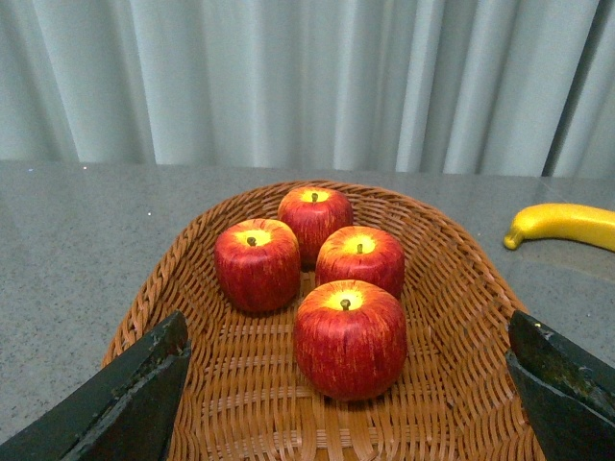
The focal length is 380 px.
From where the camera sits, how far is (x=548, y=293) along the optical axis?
0.360 m

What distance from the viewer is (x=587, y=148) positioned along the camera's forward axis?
0.609 meters

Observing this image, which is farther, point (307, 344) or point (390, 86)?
point (390, 86)

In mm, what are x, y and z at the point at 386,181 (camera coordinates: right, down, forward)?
(125, -85, 603)

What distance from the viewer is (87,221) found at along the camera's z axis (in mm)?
469

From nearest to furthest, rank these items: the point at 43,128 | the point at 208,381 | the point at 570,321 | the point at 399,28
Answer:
the point at 208,381 → the point at 570,321 → the point at 399,28 → the point at 43,128

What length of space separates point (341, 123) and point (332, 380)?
1.561ft

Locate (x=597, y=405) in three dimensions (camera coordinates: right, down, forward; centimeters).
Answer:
(5.3, 3.1, 7.0)

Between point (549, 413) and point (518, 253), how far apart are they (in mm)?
385

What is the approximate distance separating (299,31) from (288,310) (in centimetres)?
44.8

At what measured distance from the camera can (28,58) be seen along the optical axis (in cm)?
60.4

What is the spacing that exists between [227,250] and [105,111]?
1.589ft

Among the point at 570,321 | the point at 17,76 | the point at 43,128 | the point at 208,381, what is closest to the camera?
the point at 208,381

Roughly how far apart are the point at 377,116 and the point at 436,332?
0.431m

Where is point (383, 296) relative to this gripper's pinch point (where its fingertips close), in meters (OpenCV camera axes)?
(0.038, 0.015, 0.133)

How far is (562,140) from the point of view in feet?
2.002

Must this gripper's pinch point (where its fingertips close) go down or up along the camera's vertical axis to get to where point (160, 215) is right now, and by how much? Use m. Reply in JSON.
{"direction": "up", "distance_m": 0.047}

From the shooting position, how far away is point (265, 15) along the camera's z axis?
0.535 meters

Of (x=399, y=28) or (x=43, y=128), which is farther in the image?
(x=43, y=128)

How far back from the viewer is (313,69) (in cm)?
59.9

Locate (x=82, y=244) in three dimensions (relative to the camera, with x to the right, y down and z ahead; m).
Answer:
(-0.249, 0.009, 0.422)

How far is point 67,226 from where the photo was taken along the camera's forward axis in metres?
0.459

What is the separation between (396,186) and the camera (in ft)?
1.927

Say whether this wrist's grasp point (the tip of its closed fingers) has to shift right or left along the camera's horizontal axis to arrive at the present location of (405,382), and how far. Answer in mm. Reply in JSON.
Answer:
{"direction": "right", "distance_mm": 57}

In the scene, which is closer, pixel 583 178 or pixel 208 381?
pixel 208 381

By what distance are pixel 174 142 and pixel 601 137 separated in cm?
68.5

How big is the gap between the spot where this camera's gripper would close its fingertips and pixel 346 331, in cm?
11.6
